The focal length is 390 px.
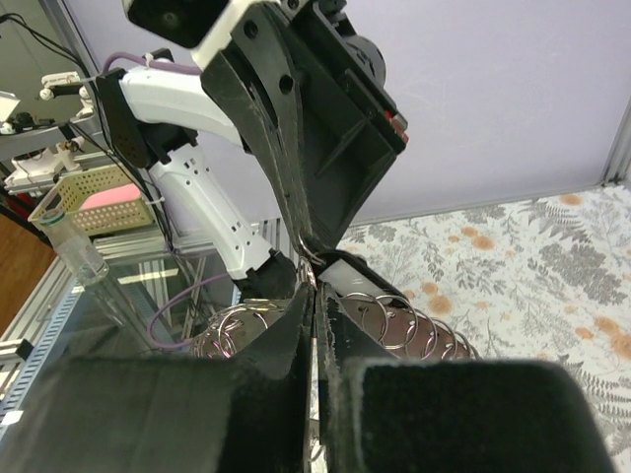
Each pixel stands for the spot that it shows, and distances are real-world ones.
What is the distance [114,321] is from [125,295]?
0.226 feet

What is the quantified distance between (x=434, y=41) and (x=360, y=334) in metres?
0.72

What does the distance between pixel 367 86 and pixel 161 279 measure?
734 mm

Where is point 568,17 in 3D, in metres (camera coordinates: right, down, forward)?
(0.434, -0.390, 0.665)

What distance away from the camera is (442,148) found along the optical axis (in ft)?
2.68

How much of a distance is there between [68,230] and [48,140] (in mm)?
172

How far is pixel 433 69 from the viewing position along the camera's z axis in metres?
0.71

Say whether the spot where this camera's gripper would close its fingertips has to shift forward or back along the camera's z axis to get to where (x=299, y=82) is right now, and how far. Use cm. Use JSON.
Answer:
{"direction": "forward", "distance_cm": 2.7}

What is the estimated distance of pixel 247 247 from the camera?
0.55m

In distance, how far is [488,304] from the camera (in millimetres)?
635

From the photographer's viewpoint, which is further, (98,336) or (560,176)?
(560,176)

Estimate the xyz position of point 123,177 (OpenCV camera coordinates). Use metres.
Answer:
(-0.560, -0.181, 1.099)

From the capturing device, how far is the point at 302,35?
194mm

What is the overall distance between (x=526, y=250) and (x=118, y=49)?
81.1 centimetres

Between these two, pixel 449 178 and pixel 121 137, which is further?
pixel 449 178

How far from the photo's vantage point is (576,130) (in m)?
0.80

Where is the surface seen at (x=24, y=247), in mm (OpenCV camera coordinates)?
(-1641, 38, 2122)

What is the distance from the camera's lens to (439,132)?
2.597 feet

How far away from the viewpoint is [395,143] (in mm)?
200

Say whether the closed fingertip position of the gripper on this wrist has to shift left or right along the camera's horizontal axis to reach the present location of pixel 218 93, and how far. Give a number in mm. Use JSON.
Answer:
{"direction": "left", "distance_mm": 52}

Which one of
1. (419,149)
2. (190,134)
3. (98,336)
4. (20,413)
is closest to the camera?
(190,134)

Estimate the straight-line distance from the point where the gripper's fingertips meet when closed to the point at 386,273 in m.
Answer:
0.59

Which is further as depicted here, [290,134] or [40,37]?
[40,37]

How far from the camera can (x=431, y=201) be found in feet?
2.96

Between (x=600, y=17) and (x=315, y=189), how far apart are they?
79.6 cm

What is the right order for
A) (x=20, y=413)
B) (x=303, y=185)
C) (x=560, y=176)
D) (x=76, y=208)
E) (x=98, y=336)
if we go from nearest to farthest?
1. (x=303, y=185)
2. (x=20, y=413)
3. (x=98, y=336)
4. (x=560, y=176)
5. (x=76, y=208)

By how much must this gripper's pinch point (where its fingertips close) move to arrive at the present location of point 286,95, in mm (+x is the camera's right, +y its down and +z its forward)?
(-14, -85, 26)
